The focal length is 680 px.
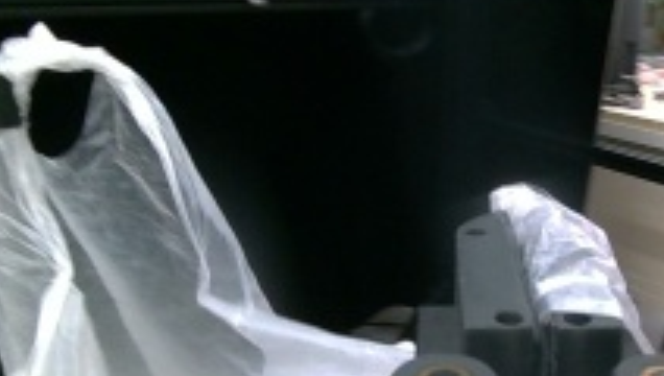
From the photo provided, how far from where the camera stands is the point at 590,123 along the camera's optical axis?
55.09 inches

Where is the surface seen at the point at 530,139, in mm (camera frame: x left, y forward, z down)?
(-449, 1490, -110)

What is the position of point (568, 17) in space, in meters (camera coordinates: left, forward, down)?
(-0.496, 1.385, -0.359)

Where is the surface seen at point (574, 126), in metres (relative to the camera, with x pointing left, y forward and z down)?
(-0.526, 1.421, -0.134)

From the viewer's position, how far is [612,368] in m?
0.075

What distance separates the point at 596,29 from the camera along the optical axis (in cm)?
135.5

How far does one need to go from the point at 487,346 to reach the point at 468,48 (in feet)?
4.942

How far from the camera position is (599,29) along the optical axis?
1352 mm

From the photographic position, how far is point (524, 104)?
1485 millimetres

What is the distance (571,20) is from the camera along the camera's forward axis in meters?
1.383

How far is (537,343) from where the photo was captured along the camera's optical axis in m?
0.078

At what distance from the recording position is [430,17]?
1.577 meters

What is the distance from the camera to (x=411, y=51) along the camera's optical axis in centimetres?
163.5
